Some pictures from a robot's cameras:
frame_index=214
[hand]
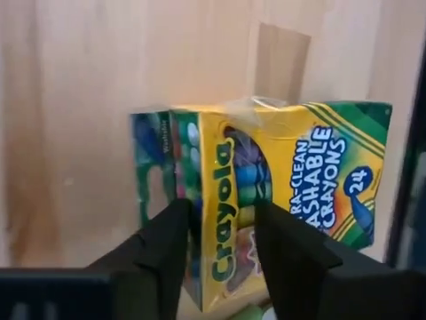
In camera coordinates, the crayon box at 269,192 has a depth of 10.1 centimeters.
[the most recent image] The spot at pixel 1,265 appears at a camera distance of 9.0 centimeters.
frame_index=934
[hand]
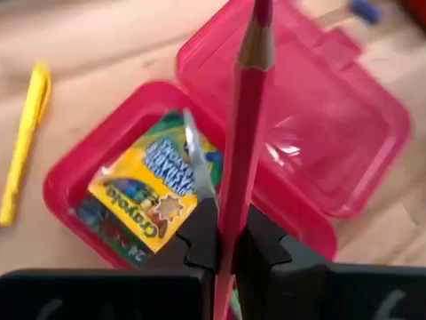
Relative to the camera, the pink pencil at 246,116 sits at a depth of 6.2 centimeters.
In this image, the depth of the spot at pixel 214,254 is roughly 6.6 centimeters.
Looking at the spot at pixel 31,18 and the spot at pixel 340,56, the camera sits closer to the spot at pixel 31,18.
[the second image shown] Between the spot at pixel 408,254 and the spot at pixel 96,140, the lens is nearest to the spot at pixel 96,140.
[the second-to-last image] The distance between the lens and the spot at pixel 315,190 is 11.2 centimeters.
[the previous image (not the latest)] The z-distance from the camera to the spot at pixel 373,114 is 12.2 centimeters.
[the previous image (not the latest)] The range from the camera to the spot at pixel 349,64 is 16.3 centimeters.
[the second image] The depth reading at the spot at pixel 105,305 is 3.4 centimeters.
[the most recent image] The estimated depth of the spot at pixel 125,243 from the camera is 20.6 centimeters.
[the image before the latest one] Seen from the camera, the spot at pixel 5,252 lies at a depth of 9.0 centimeters.
